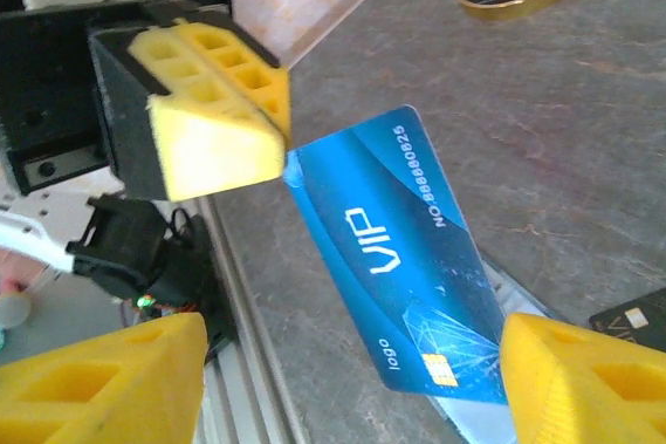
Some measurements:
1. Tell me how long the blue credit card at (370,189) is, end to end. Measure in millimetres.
~82 mm
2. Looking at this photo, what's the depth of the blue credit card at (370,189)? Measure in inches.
~4.8 in
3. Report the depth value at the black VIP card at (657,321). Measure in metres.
~0.278 m
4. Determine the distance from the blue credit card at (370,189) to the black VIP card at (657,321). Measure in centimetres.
~25.7 cm
